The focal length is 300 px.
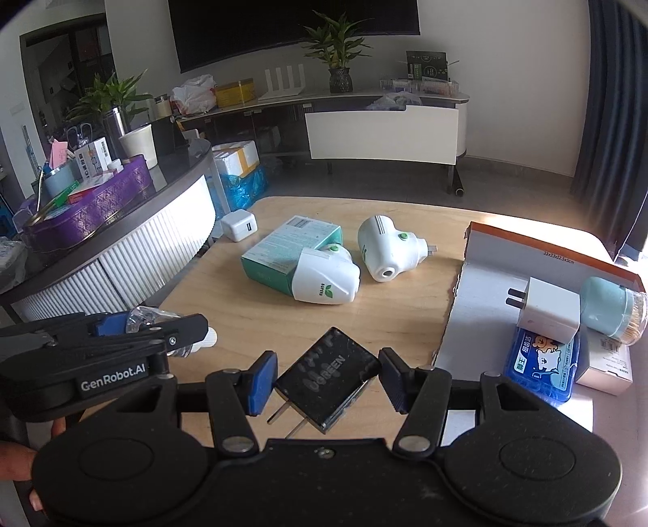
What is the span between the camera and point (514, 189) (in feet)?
3.97

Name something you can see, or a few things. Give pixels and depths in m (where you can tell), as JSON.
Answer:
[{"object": "black UGREEN charger", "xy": [328, 379], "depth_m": 0.121}, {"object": "toothpick jar", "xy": [612, 308]}, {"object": "bottle", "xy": [158, 320]}, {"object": "orange-edged cardboard box", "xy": [482, 292], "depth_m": 0.277}, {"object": "blue pack", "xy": [541, 367], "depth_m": 0.172}, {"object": "white charger", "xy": [549, 310], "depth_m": 0.177}]

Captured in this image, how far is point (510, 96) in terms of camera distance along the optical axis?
1050mm

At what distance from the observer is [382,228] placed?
292mm

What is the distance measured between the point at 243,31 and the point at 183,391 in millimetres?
1762

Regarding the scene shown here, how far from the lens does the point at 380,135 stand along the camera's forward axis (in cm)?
103.8

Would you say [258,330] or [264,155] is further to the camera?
[264,155]

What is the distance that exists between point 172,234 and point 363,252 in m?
0.46

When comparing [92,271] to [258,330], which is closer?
[258,330]

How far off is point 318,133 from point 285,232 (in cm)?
92.6

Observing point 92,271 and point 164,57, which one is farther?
point 164,57

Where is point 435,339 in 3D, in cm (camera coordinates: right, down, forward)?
(9.5, 4.8, 24.8)

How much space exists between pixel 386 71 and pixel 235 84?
0.76 m

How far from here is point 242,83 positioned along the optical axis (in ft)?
4.19

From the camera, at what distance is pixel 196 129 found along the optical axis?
125.7cm

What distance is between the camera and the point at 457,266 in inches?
12.34

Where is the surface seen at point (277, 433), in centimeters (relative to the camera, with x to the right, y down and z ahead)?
(-3.5, 11.0, 20.3)

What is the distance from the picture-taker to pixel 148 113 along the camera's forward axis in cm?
139.5
